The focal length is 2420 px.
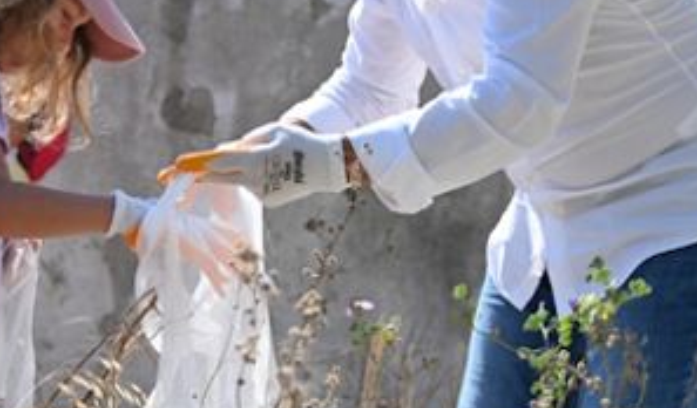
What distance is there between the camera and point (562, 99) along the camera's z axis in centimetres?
303

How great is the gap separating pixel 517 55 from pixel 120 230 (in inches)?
26.1

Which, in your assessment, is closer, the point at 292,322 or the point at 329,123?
the point at 329,123

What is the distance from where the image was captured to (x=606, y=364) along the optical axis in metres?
3.08

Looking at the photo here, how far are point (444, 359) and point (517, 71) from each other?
2.63 m

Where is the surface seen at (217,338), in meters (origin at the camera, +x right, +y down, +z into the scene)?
(-0.19, 0.19, 3.43)

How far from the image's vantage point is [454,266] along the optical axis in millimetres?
5591

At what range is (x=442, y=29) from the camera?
3323 mm

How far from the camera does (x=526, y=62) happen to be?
9.83 feet

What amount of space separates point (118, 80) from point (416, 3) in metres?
2.42

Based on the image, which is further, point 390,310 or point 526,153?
point 390,310

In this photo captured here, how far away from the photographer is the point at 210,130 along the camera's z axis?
18.6 ft

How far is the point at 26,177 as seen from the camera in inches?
163

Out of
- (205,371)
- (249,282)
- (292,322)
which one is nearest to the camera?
(249,282)

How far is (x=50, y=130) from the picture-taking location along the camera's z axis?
3.73m

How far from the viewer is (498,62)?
118 inches

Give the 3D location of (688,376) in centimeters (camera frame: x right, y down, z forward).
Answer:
(45, 23, 322)

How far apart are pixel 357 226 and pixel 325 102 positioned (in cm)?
206

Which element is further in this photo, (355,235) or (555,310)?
(355,235)

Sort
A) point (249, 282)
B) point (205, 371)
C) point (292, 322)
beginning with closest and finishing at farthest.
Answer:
point (249, 282)
point (205, 371)
point (292, 322)

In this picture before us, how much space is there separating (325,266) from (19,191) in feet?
1.86

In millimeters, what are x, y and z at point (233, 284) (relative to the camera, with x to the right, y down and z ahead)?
(-161, 113, 3388)

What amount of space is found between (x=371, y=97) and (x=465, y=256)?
6.67 ft
